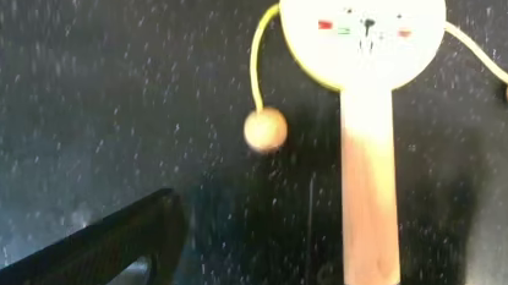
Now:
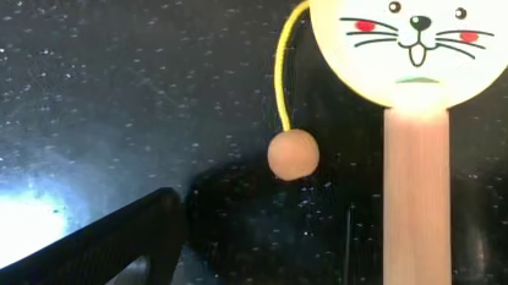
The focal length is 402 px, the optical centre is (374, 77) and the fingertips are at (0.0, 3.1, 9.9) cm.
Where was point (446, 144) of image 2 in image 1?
[391, 118]
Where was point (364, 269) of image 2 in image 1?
[324, 229]
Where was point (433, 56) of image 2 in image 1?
[378, 49]
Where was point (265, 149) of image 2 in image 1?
[240, 127]
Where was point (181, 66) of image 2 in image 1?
[166, 60]
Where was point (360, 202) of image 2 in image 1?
[321, 172]
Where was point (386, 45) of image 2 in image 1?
[341, 40]
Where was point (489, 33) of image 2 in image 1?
[419, 31]
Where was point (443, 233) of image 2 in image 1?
[392, 188]
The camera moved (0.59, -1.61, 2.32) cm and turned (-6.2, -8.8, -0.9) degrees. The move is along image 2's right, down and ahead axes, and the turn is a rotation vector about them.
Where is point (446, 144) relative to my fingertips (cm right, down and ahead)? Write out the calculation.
Same point in image 1: (391, 118)
Lens distortion: small
With the camera's turn undone = (391, 118) rotated by (6.2, 8.8, 0.9) degrees = (453, 75)
Disparity in y = 75 − 144 = -69 px
Pixels from centre = 75 − 77 = -2 px
Depth = (focal length × move down − pixels from centre × move ahead) / disparity = (402 × (-1.61) − (-2) × 2.32) / (-69) = (-647.22 − (-4.64)) / (-69) = -642.58 / (-69) = 9.3 cm
Right of the camera = (x − centre x) × depth / focal length = (446 − 374) × 9.3 / 402 = 1.7 cm
Down from the camera = (y − centre y) × depth / focal length = (144 − 77) × 9.3 / 402 = 1.6 cm
From the fingertips = (right, down, depth) − fingertips = (1.7, 1.6, 9.3) − (0.0, 3.1, 9.9) = (1.7, -1.5, -0.6) cm
Would closing now pinch that exact spot? maybe
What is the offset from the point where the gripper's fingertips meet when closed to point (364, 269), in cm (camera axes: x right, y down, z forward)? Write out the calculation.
Same point in image 1: (324, 229)
Lens distortion: small
With the camera's turn undone = (324, 229) rotated by (6.2, 8.8, 0.9) degrees = (385, 180)
Disparity in y = 180 − 269 = -89 px
Pixels from centre = 180 − 77 = 103 px
Depth = (focal length × move down − pixels from centre × move ahead) / disparity = (402 × (-1.61) − 103 × 2.32) / (-89) = (-647.22 − 238.96) / (-89) = -886.18 / (-89) = 10.0 cm
Right of the camera = (x − centre x) × depth / focal length = (364 − 374) × 10.0 / 402 = -0.2 cm
Down from the camera = (y − centre y) × depth / focal length = (269 − 77) × 10.0 / 402 = 4.8 cm
From the fingertips = (right, down, depth) − fingertips = (-0.2, 4.8, 10.0) − (0.0, 3.1, 9.9) = (-0.2, 1.7, 0.1) cm
Would closing now pinch that exact spot? maybe
